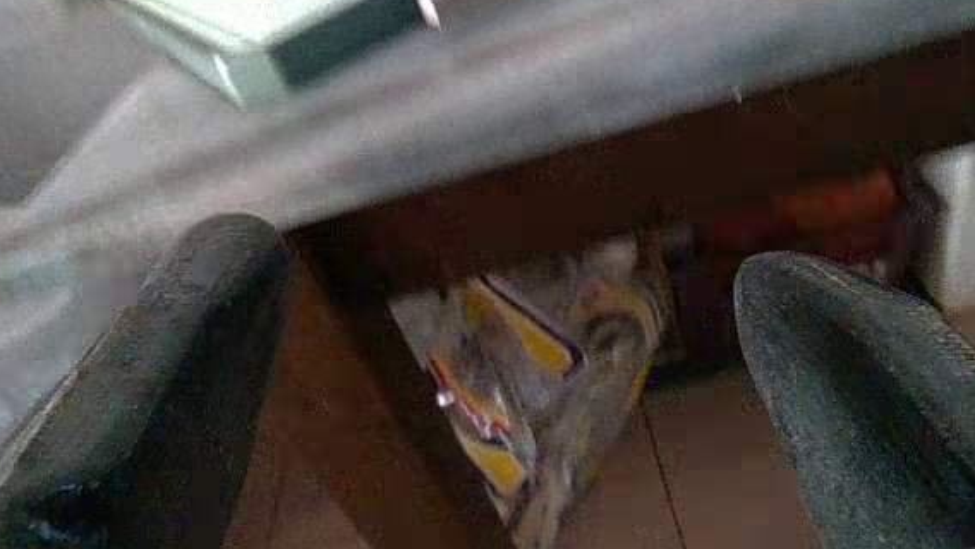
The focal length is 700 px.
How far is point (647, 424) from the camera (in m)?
0.968
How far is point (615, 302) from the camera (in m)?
0.860
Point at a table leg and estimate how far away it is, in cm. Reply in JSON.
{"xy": [361, 419], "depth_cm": 36.6}
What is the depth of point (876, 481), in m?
0.071
